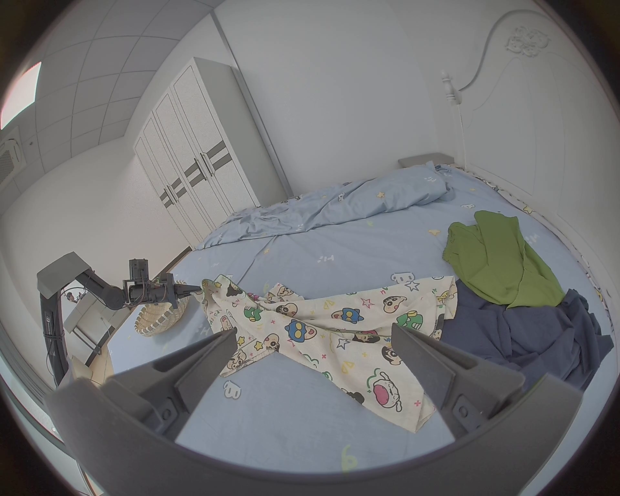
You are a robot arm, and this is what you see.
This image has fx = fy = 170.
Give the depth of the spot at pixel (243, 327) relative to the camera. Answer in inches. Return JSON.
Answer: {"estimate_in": 13.6}
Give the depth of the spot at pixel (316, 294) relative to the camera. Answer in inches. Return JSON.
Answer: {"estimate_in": 15.6}
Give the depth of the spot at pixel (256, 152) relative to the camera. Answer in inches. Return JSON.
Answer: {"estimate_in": 55.7}
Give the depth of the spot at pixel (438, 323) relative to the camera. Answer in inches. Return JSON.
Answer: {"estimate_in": 8.6}
